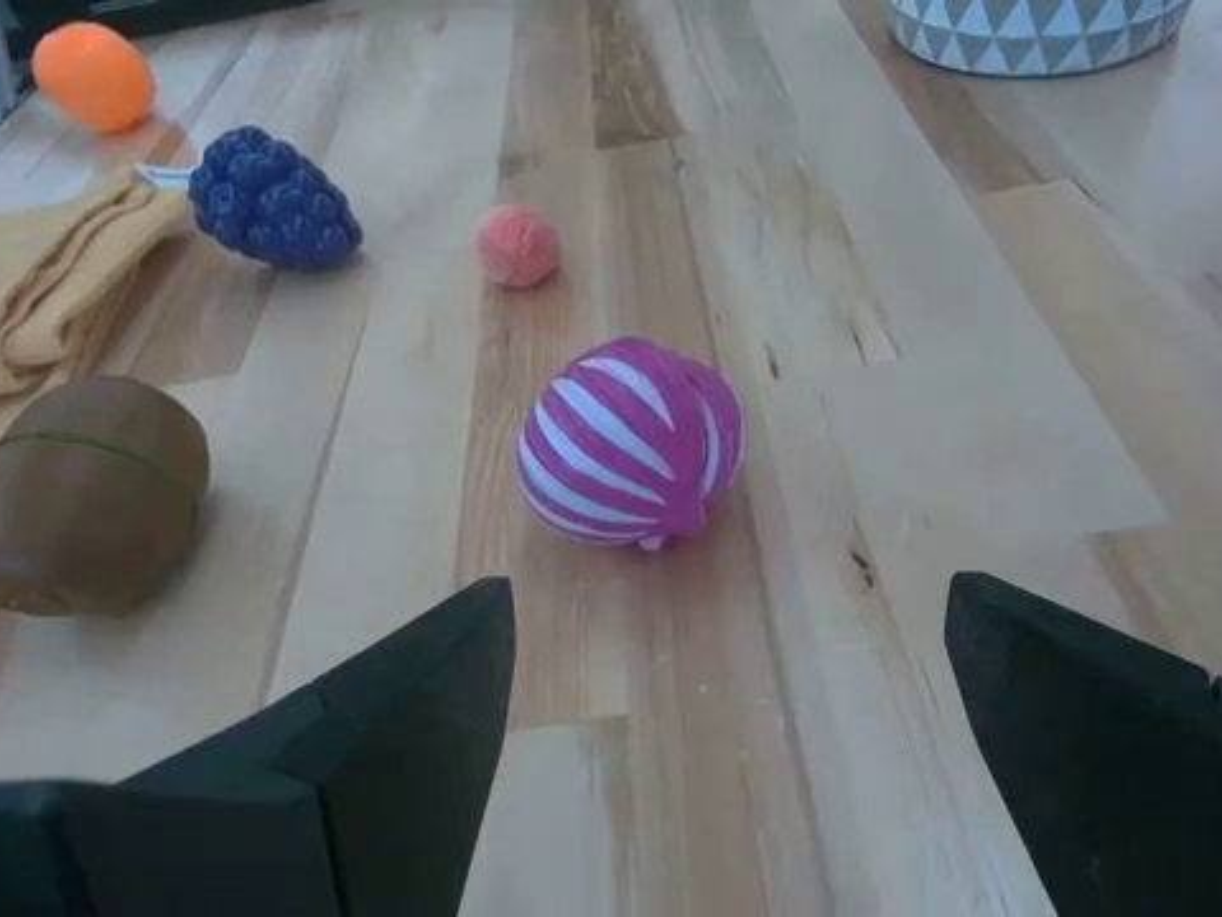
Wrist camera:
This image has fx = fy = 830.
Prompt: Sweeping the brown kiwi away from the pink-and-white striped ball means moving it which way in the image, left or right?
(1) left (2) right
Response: 1

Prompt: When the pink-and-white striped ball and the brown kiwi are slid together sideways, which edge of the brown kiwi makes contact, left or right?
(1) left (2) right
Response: 2

